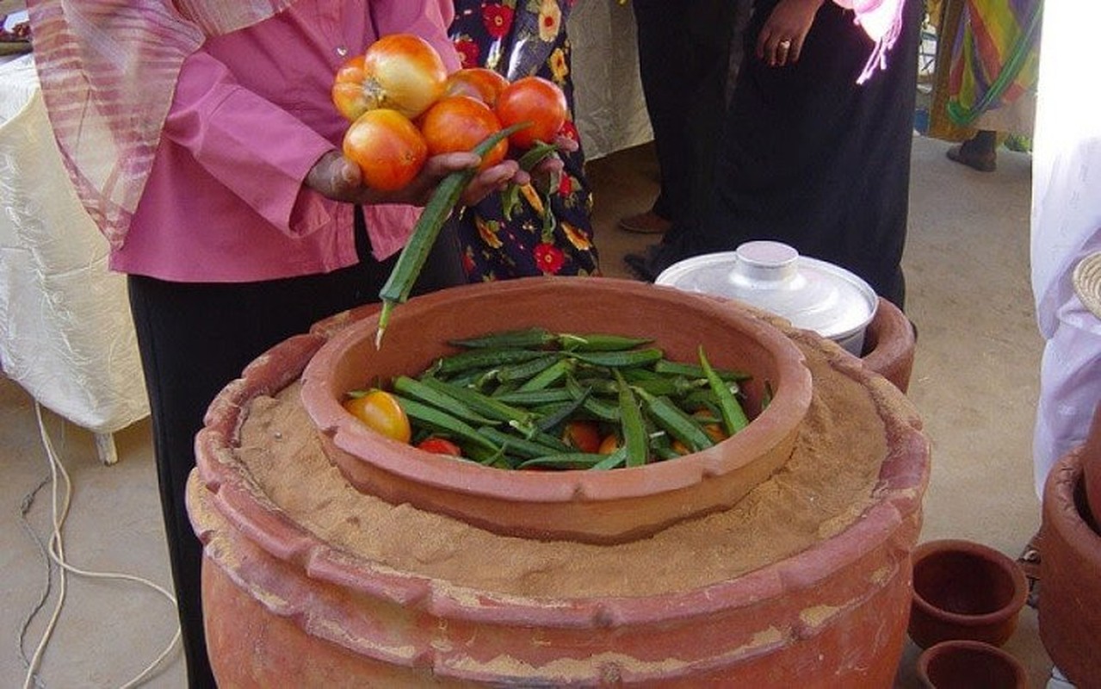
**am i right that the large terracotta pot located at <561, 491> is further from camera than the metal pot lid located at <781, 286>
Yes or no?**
No

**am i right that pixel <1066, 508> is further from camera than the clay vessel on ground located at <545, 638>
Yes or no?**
Yes

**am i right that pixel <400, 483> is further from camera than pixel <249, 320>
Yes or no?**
No

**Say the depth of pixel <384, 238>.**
Approximately 1.79 m

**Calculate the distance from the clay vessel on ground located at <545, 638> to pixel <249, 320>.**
Approximately 0.61 m

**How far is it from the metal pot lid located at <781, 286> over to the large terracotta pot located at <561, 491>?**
Approximately 0.73 m

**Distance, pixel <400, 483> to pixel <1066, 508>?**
Approximately 0.94 m

